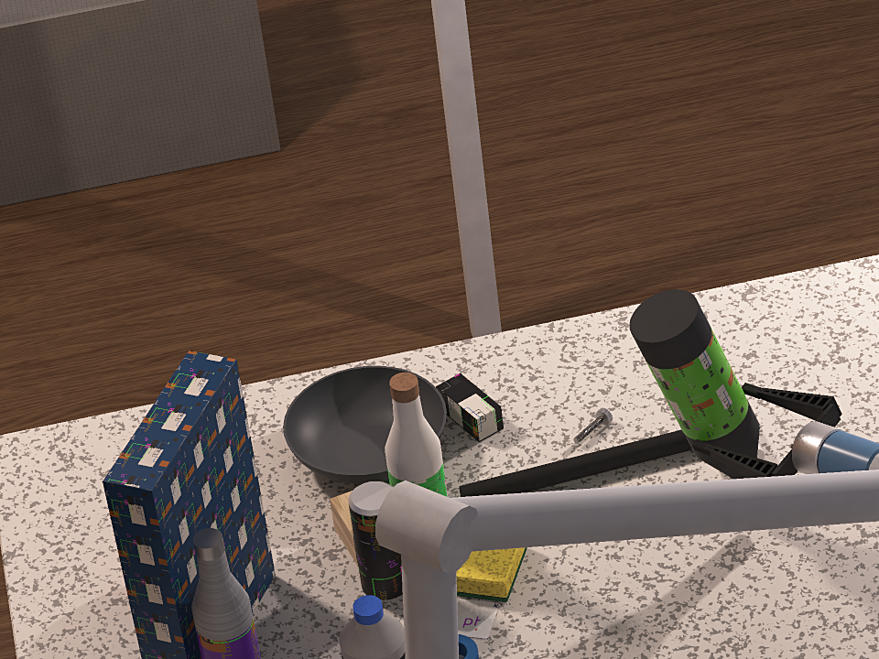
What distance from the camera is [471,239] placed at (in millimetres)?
5140

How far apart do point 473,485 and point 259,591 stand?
0.269 m

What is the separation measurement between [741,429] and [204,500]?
0.567 metres

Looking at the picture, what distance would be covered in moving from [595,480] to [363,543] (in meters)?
0.310

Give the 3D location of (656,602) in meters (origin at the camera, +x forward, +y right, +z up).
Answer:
(3.514, 0.232, -0.291)

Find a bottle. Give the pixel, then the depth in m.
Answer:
(695, 375), 3.399 m

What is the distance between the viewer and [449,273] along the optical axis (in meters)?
5.435

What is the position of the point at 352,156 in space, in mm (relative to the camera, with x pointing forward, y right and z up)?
(5709, -150, 300)

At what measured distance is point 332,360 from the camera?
5.294 m

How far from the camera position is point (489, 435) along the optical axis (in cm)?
374.0

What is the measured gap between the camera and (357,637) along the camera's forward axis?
10.993 ft

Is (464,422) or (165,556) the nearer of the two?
(165,556)

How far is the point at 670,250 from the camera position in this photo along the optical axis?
542.5 cm

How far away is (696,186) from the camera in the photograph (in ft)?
18.207

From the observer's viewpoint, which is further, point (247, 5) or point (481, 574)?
point (247, 5)

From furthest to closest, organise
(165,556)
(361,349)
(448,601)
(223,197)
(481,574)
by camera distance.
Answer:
(223,197) > (361,349) > (481,574) > (165,556) > (448,601)

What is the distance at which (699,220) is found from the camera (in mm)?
5479

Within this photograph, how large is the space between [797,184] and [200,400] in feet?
7.701

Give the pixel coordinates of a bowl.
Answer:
(352, 422)
